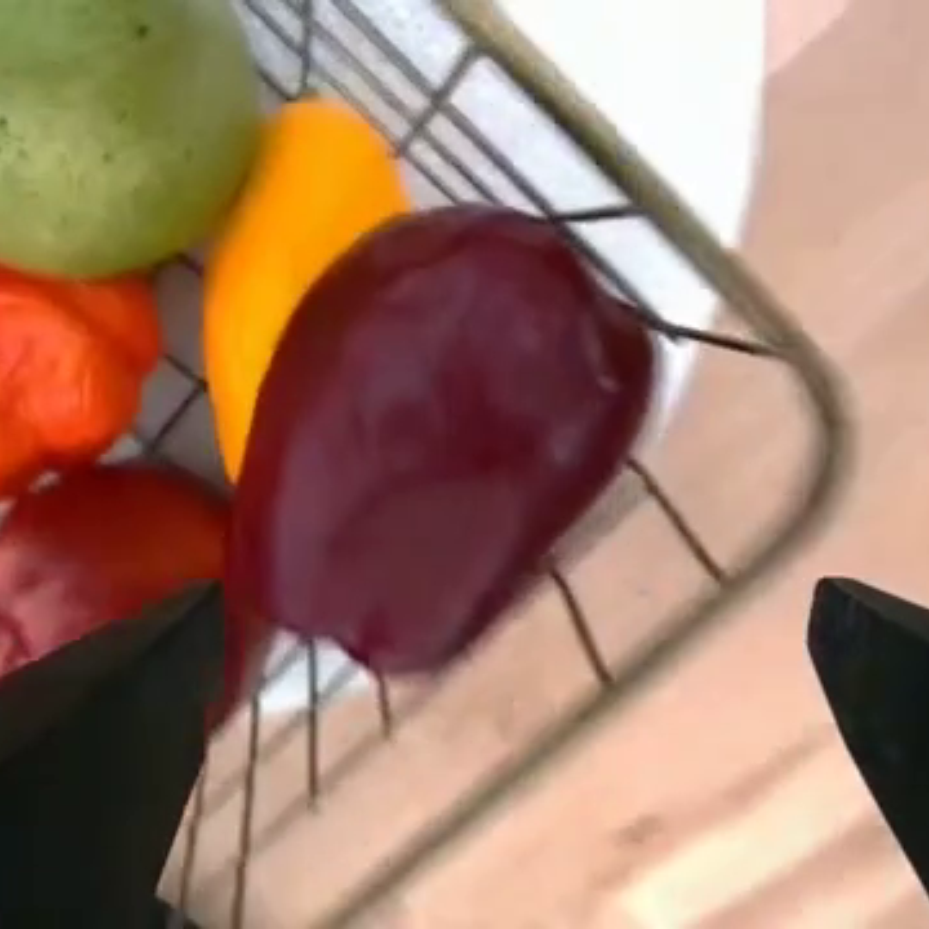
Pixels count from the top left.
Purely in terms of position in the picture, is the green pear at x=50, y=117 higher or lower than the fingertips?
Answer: higher
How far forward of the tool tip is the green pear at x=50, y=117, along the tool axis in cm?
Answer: about 4.4 centimeters
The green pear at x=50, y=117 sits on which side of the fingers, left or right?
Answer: left
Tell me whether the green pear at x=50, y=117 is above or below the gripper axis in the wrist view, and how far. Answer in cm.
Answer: up: 6.3 centimeters
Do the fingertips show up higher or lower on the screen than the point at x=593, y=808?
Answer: higher
